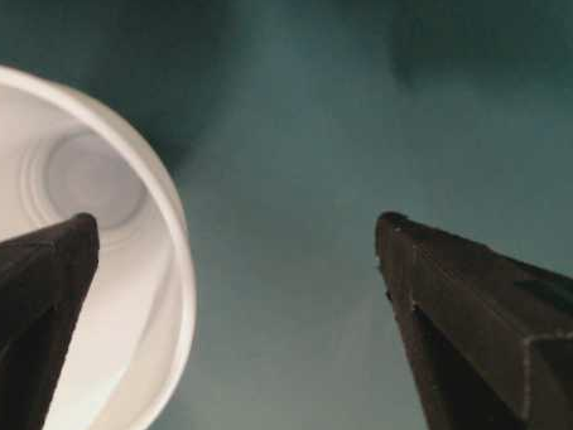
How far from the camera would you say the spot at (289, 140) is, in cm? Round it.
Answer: 21
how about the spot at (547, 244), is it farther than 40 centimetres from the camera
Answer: no
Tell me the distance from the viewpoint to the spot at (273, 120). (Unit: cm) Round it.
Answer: 21
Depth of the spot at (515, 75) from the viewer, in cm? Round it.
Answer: 20
